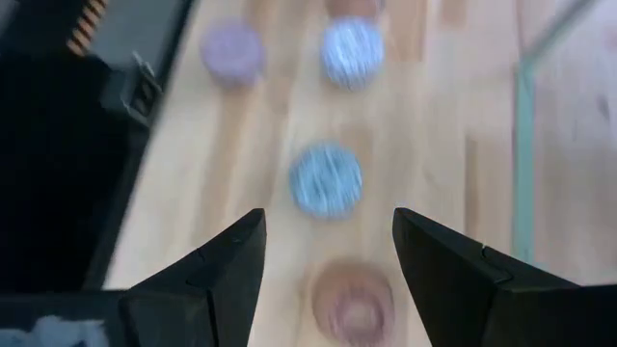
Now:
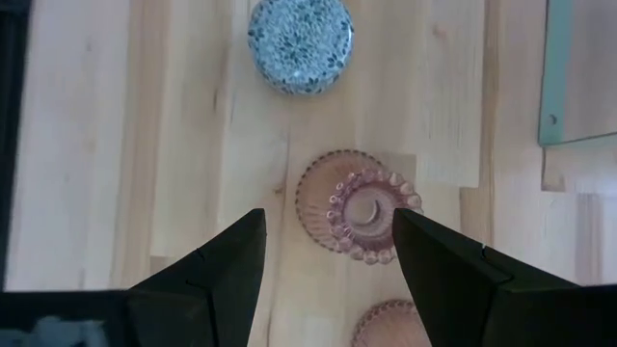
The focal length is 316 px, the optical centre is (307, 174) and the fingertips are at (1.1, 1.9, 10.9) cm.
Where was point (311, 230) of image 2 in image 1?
[320, 324]
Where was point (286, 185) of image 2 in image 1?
[307, 289]
